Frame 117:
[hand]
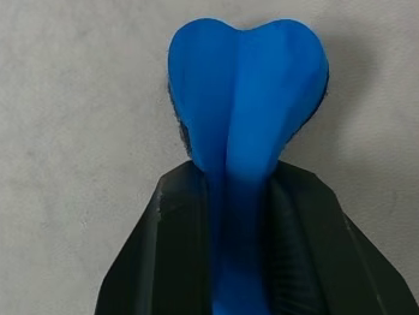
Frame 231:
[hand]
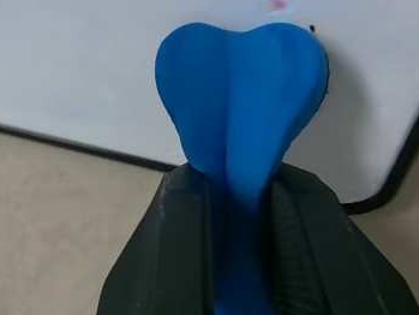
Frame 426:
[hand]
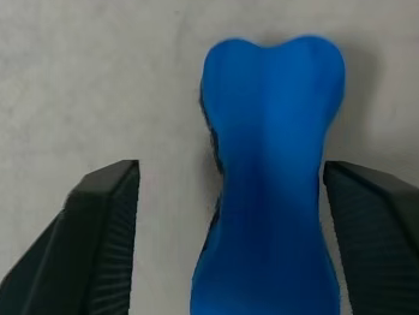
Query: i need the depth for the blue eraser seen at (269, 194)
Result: 4.2 inches.
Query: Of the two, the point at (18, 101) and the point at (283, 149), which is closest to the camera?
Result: The point at (283, 149).
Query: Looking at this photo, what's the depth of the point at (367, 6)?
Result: 5.0 inches.
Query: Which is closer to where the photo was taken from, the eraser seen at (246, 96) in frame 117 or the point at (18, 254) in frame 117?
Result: The eraser seen at (246, 96) in frame 117.
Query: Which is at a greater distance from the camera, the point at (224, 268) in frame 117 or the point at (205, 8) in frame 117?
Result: The point at (205, 8) in frame 117.
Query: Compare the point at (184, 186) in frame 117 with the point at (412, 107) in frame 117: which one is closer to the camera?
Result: The point at (184, 186) in frame 117.
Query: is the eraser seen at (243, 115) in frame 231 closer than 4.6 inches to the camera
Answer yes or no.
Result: Yes.
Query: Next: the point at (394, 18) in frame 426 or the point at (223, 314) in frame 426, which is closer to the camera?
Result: The point at (223, 314) in frame 426.
